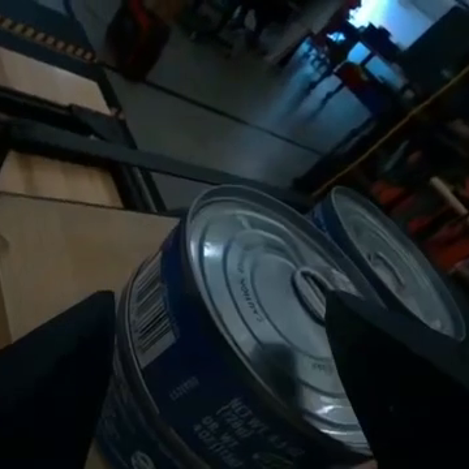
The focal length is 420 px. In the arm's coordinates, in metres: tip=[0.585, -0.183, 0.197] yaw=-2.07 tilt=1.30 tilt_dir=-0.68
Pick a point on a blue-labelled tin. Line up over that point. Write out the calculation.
Blue-labelled tin: pixel (390, 259)
Where the gripper would land: (224, 309)
Gap right in the picture ≈ 0.089 m
Gap up in the picture ≈ 0.063 m
Picture right, in the arm's axes = (cos(yaw), sin(yaw)) = (cos(-2.07), sin(-2.07)) = (-0.479, -0.878)
Picture up, in the arm's axes = (-sin(yaw), cos(yaw)) = (0.878, -0.479)
Move = gap right × picture right + gap up × picture up = 0.089 × (-0.479, -0.878) + 0.063 × (0.878, -0.479) = (0.013, -0.108) m
New position = tip + move = (0.585, -0.183) + (0.013, -0.108) = (0.598, -0.291) m
Distance to move = √(0.013² + (-0.108)²) = 0.109 m
Lined up before the move (within 0.02 m)? 0.109 ≥ 0.02, so no
